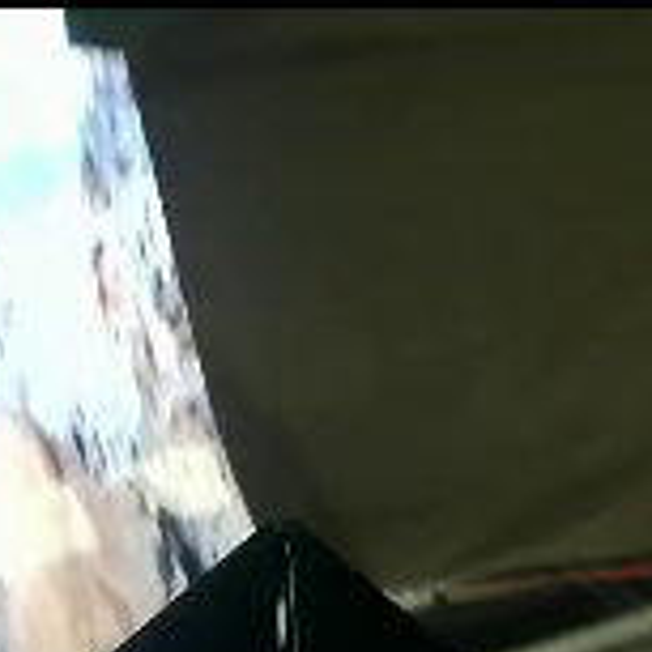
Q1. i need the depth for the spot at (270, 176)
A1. About 0.305 m

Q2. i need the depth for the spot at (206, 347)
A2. About 0.309 m

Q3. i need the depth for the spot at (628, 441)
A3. About 0.362 m

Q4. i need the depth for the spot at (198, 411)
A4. About 0.313 m

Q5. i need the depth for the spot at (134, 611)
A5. About 0.319 m

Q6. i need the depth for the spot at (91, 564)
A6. About 0.312 m

